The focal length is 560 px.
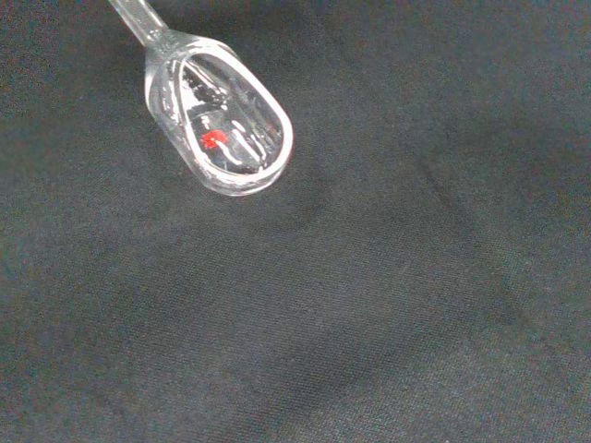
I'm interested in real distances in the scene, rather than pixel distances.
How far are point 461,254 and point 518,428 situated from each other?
5.6cm

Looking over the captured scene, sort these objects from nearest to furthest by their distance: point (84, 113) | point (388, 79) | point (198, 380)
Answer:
point (198, 380) → point (84, 113) → point (388, 79)

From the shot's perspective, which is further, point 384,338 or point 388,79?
point 388,79

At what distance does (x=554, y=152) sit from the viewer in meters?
0.215

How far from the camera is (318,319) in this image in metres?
0.172

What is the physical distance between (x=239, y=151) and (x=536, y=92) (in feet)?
0.411

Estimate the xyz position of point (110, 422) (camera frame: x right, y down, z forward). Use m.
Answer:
(-0.050, 0.054, 0.152)

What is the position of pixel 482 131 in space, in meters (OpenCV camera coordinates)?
(0.071, -0.035, 0.218)

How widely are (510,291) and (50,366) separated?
0.140 m

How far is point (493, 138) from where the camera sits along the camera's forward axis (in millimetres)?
216

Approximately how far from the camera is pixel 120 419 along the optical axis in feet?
0.501

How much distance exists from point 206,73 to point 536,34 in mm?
148

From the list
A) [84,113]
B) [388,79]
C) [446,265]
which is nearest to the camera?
[446,265]

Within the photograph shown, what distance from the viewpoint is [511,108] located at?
0.738ft

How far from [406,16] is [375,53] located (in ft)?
0.096

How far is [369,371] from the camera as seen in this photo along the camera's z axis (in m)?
0.165

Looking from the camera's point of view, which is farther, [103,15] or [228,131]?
[103,15]

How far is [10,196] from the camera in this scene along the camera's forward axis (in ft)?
0.609

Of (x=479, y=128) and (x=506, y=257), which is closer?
(x=506, y=257)

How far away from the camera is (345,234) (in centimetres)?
18.8

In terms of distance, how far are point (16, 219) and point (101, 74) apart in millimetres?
67

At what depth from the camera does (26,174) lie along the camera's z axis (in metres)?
0.190

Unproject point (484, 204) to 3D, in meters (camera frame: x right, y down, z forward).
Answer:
(0.066, -0.006, 0.200)
